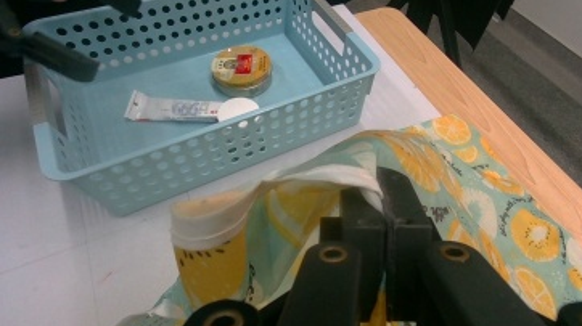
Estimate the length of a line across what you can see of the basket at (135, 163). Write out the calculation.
Physical size ≈ 29.3 cm
Edge pixels: (34, 126), (374, 57)
Apparent size = √((374 − 34)² + (126 − 57)²) = 347 px
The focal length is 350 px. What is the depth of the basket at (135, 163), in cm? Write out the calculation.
Depth = focal length × physical size / apparent size = 350 × 29.3 / 347 = 29.6 cm
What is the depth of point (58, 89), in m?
0.33
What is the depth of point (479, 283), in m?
0.06
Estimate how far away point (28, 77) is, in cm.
29.9
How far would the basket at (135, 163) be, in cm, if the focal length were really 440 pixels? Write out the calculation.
Depth = focal length × physical size / apparent size = 440 × 29.3 / 347 = 37.2 cm
